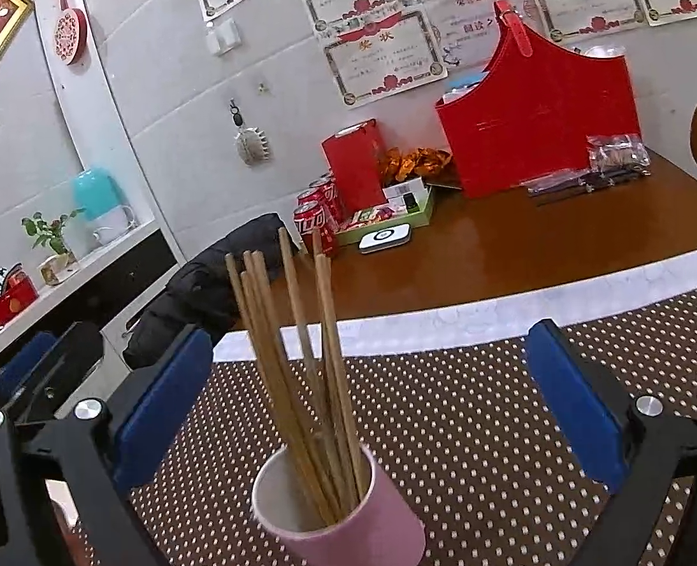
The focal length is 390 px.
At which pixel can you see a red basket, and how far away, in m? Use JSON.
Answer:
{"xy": [540, 121], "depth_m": 0.632}

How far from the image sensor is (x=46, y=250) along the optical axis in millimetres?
1092

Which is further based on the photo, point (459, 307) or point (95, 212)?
point (95, 212)

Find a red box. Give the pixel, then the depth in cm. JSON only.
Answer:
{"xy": [355, 169], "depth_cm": 87.2}

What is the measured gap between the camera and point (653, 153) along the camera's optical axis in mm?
585

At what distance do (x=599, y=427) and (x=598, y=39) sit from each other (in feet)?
3.184

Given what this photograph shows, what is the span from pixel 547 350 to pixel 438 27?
2.997 ft

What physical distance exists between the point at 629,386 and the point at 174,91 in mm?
1350

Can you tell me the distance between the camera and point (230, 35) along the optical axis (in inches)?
36.43

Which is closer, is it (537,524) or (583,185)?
(537,524)

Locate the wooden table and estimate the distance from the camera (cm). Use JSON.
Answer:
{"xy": [527, 235], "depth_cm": 55.6}

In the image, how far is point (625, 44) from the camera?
0.625 m

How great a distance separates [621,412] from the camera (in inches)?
2.65

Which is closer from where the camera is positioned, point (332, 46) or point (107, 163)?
point (332, 46)

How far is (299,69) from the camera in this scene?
925mm

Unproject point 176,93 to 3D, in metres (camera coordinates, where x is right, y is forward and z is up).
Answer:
(-0.571, 1.085, 0.590)

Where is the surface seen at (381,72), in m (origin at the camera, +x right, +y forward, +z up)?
(0.077, 0.866, 0.514)

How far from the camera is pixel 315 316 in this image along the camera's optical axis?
606 millimetres

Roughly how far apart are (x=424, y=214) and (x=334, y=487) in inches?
23.43

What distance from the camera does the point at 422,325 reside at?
18.90 inches
